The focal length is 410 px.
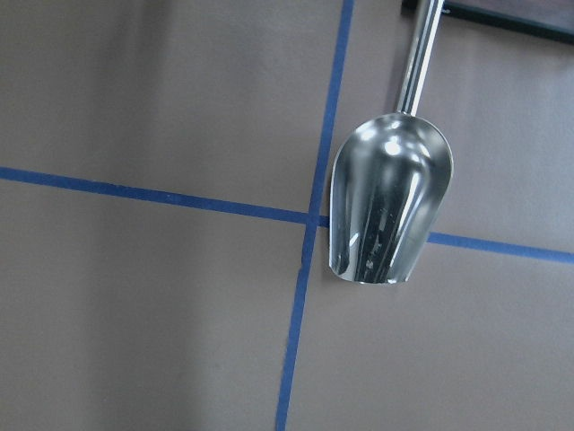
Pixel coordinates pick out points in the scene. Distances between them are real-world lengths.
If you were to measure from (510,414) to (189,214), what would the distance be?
34.9 cm

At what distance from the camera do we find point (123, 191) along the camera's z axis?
0.350m

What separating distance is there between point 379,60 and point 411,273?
0.632 ft

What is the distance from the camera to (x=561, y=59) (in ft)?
1.267

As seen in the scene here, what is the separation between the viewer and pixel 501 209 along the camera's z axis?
1.255 ft

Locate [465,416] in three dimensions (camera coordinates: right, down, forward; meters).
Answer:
(0.163, 0.187, 0.382)

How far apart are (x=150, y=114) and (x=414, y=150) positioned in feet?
0.724

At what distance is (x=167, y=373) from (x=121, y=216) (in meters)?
0.139

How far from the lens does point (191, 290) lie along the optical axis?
357 mm

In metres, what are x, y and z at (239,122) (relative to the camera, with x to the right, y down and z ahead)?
(-0.042, -0.079, 0.359)

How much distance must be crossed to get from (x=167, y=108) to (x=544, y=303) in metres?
0.387

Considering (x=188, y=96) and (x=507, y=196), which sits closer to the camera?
(x=188, y=96)

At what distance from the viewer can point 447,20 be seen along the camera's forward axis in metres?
0.375

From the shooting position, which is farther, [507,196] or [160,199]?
[507,196]

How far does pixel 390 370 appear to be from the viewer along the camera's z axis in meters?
0.375

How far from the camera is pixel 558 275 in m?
0.389

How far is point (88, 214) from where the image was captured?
0.348 metres

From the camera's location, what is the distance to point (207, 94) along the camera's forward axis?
0.356 metres

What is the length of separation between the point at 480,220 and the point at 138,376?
1.092 feet

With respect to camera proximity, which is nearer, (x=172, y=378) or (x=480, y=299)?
(x=172, y=378)

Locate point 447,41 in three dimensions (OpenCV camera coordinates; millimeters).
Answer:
(144, -156, 375)
